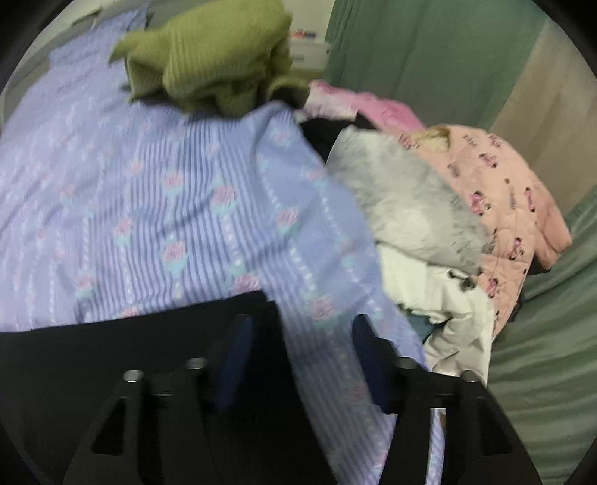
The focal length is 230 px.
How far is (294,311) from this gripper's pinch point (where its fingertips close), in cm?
4.3

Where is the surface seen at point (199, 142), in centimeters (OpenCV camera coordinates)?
(-12.0, -13.4, 22.6)

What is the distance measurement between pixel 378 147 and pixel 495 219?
0.878 ft

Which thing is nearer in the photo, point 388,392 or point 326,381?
point 388,392

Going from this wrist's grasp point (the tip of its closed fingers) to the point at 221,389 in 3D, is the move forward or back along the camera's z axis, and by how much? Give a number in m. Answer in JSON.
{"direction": "back", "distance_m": 0.062}

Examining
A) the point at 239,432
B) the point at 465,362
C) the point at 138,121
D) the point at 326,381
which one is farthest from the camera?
the point at 465,362

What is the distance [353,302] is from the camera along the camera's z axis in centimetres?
19.1

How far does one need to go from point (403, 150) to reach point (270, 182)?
0.637 feet

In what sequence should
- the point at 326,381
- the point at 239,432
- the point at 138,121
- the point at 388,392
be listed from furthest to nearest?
the point at 138,121 → the point at 326,381 → the point at 239,432 → the point at 388,392

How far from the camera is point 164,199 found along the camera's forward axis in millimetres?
183

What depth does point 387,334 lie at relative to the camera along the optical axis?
19.3 cm

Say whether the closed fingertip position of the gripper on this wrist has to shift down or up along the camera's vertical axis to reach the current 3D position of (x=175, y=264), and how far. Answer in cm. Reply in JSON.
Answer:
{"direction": "up", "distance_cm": 3.0}

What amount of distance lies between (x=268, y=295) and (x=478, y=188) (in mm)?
422

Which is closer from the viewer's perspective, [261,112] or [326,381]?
[326,381]

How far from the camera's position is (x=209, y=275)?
6.49 inches

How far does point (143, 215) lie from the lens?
6.78 inches

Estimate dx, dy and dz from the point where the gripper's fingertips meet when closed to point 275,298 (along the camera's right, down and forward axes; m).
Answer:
(-0.020, -0.005, 0.042)

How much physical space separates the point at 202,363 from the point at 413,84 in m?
1.164

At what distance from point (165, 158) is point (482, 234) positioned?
405 mm

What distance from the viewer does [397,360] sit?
0.261 feet

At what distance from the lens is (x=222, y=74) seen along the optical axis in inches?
8.03

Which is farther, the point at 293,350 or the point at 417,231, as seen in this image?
the point at 417,231

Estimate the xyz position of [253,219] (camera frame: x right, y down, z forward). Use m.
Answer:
(-0.040, -0.032, 0.191)

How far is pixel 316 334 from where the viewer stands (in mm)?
170

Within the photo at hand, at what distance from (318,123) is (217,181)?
275 millimetres

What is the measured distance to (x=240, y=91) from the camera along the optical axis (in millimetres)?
264

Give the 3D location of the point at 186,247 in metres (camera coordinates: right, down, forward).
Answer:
(-0.093, -0.008, 0.170)
